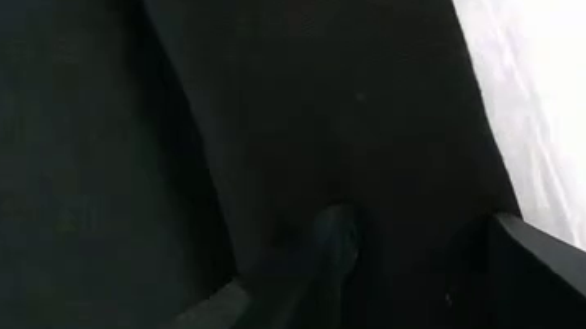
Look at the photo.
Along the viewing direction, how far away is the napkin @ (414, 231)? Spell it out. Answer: eleven centimetres
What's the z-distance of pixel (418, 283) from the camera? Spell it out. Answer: eleven centimetres
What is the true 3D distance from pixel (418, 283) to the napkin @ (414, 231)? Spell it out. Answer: one centimetre
